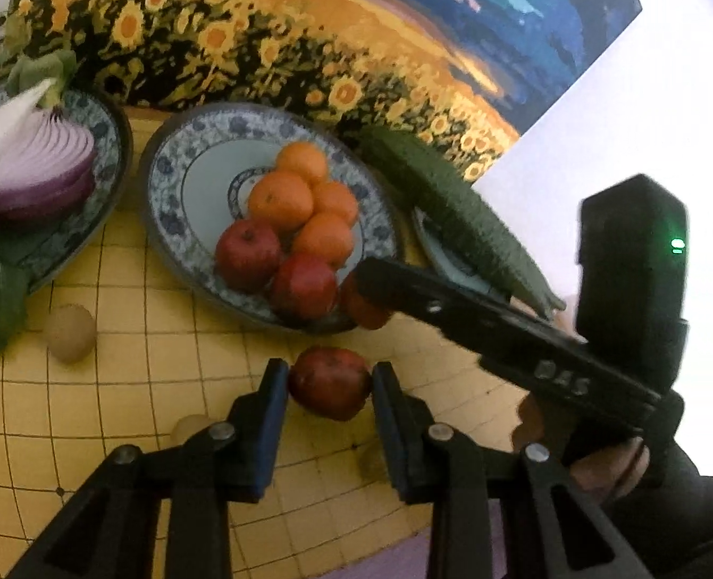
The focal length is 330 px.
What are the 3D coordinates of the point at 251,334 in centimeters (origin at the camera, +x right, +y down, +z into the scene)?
(-5.1, 2.2, 15.3)

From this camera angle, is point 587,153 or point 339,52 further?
point 587,153

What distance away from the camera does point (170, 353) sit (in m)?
0.124

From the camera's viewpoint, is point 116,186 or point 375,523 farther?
point 375,523

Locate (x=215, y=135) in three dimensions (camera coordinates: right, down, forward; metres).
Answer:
(-0.092, -0.103, 0.184)

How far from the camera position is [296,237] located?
165 mm

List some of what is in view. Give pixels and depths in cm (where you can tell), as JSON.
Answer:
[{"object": "halved red onion", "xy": [27, 168]}, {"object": "counter", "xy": [117, 402], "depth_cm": 10.0}, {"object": "red apple", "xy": [331, 388], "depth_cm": 11.5}, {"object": "fruit plate", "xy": [170, 189], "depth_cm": 14.9}]

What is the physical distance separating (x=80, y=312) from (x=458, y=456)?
136 mm

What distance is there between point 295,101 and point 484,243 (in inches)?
7.68

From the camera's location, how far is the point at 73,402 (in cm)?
8.7

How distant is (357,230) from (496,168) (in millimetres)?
262

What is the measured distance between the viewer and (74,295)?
104 millimetres

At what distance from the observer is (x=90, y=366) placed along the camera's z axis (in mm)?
99

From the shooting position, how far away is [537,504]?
0.171ft

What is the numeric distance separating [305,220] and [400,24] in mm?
172

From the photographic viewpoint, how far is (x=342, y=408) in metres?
0.118

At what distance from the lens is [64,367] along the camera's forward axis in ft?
0.296

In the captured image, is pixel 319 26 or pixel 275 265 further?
pixel 319 26
